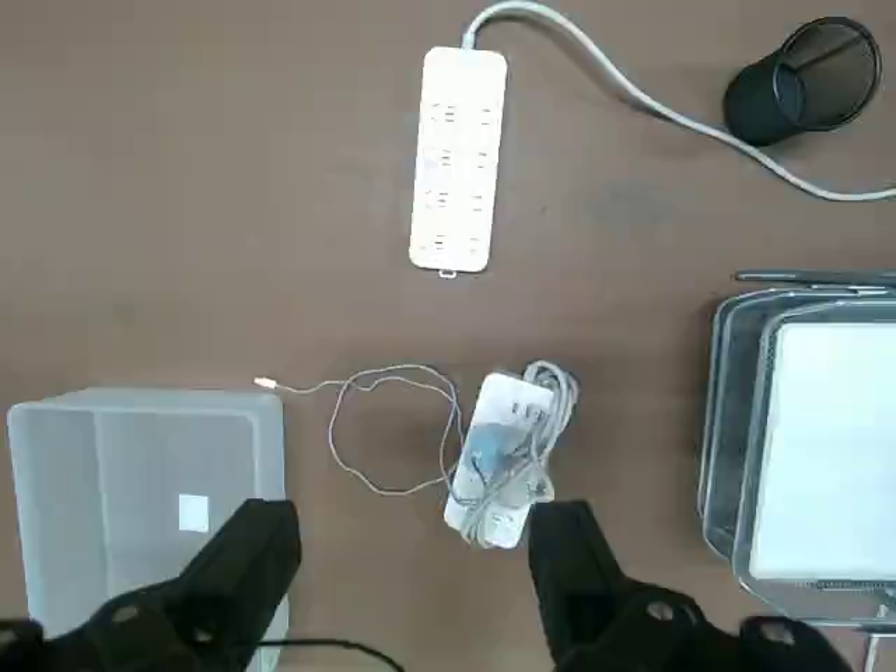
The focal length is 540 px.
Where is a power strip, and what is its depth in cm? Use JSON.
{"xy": [465, 80], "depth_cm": 52.6}
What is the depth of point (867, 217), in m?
0.557
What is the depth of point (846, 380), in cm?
41.9
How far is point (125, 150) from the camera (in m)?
0.560
